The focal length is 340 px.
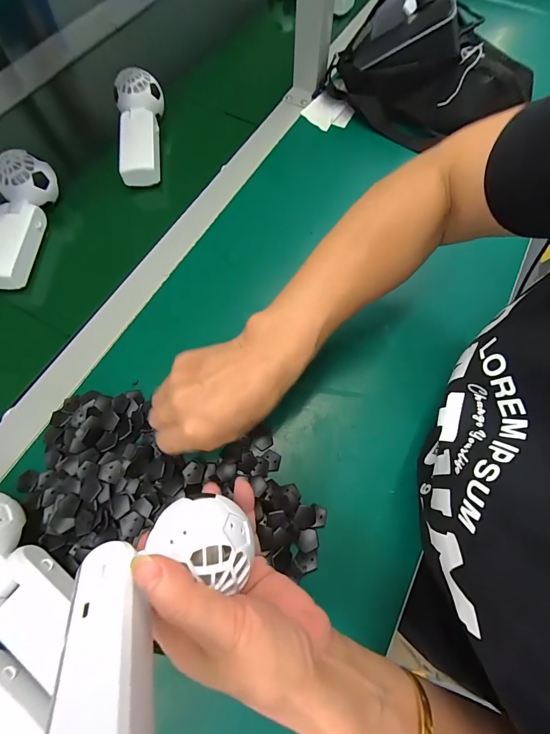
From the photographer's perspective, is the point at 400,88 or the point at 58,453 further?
the point at 400,88

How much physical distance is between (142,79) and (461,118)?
428 millimetres

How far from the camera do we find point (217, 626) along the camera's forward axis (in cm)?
16.2

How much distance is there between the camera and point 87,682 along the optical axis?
0.131 metres

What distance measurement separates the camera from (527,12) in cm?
66.5

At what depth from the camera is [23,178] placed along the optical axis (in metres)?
0.393

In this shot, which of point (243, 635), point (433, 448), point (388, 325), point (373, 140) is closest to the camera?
point (243, 635)

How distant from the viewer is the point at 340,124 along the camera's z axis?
0.488 m

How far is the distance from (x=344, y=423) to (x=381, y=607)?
147mm

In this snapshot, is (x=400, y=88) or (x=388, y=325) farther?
(x=400, y=88)

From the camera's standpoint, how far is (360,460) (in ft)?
1.020

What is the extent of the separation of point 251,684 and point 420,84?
25.01 inches

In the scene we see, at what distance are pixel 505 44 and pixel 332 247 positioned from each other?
2.766ft

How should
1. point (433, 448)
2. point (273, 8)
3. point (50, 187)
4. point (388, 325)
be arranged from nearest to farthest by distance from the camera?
point (433, 448)
point (388, 325)
point (50, 187)
point (273, 8)

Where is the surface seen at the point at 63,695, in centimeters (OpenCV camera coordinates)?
(-7.9, 12.2, 12.7)

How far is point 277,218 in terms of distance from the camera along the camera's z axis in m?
0.470

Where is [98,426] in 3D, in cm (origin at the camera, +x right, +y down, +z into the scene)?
(-16.4, 5.5, 31.6)

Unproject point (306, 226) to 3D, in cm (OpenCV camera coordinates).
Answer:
(4.5, -20.1, 48.7)

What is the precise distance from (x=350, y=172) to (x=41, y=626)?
1.888 feet

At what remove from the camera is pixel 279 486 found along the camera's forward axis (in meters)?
0.302

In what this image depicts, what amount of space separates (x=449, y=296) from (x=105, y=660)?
0.406m

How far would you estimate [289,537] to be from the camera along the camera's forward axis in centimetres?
28.2

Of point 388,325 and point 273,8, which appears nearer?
point 388,325
